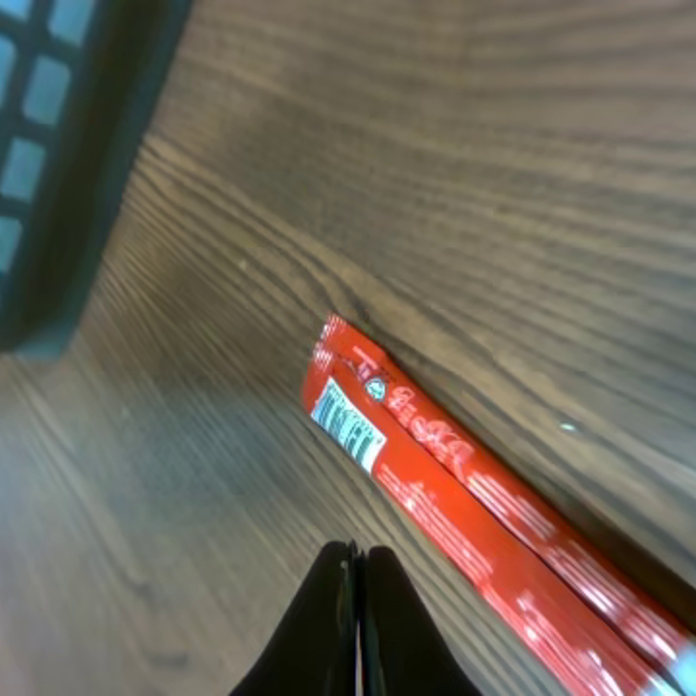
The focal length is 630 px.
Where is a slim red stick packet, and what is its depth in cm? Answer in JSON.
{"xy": [611, 644], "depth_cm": 13.1}
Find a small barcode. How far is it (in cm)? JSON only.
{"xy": [362, 441], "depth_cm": 18.4}
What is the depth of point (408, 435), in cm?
17.2
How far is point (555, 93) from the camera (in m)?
0.167
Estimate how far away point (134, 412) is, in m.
0.292
